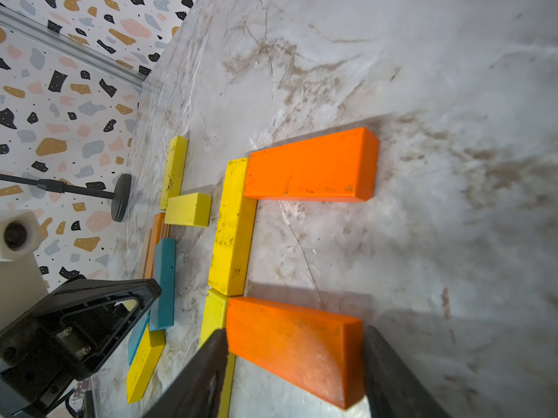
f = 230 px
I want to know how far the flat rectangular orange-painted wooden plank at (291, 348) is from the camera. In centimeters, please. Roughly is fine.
11

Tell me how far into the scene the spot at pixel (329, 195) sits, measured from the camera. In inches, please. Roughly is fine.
4

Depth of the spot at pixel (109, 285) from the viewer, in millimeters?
210

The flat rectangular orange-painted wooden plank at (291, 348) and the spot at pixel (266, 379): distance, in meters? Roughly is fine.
0.05

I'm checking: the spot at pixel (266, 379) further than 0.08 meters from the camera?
yes

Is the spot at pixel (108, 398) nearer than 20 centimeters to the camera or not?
no

